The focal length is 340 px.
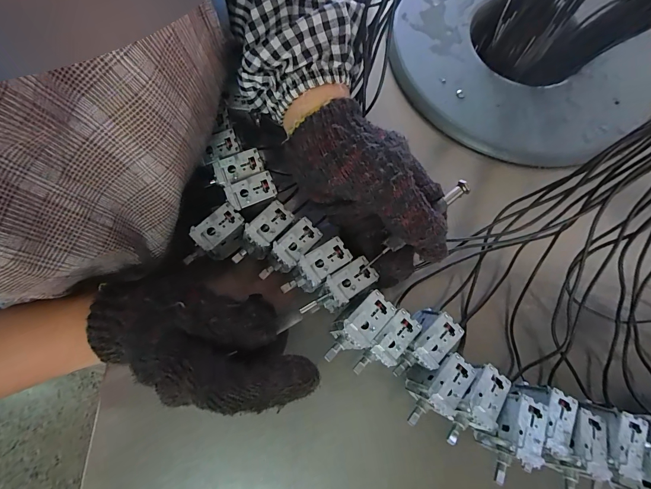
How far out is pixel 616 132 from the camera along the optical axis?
34.7 centimetres

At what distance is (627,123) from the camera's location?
0.349 meters

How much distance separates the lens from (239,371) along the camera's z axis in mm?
191

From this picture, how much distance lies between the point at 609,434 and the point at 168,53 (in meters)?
0.364

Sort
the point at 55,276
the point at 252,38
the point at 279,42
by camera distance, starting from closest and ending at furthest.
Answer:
the point at 55,276 → the point at 279,42 → the point at 252,38

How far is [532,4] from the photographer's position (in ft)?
1.301

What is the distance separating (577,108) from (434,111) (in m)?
0.152

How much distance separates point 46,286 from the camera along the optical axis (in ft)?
0.656

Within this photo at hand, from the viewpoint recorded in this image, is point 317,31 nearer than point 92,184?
No

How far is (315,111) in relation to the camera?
0.228 metres

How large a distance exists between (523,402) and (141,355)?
9.48 inches

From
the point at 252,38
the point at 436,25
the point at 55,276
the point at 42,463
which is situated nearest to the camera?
the point at 55,276

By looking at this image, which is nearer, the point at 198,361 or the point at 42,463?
the point at 198,361

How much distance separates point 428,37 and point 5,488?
160.7cm

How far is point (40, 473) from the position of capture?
1039 mm

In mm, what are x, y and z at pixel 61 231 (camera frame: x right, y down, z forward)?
(-148, -7, 190)

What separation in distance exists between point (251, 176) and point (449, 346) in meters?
0.197

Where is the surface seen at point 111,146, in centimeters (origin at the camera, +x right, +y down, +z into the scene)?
(-12.3, -5.7, 19.4)

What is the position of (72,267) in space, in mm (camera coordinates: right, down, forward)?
(-150, 14, 200)

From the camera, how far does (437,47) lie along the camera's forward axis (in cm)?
37.6

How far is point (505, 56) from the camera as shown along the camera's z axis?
1.436 feet

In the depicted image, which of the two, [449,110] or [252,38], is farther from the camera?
[449,110]

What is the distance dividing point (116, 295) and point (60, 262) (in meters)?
0.037
